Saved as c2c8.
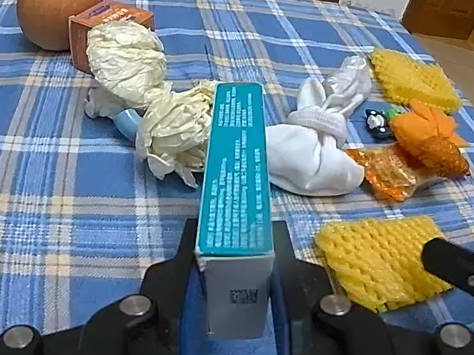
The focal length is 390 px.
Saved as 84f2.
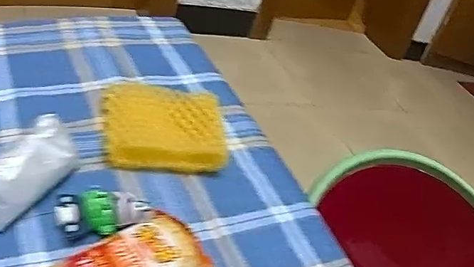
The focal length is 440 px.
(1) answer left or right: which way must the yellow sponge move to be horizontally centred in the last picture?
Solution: right
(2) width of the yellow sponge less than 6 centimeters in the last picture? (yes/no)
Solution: no
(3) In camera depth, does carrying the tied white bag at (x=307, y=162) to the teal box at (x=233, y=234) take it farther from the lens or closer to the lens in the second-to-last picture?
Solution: closer
